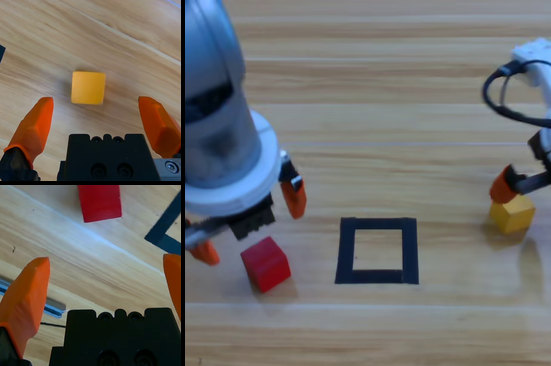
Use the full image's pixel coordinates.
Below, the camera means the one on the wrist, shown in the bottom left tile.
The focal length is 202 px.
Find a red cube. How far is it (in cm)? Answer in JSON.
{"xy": [99, 198], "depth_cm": 19.7}
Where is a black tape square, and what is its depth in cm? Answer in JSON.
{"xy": [177, 207], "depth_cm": 25.0}
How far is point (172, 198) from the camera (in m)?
0.24
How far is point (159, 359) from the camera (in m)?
0.06
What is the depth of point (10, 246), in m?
0.25
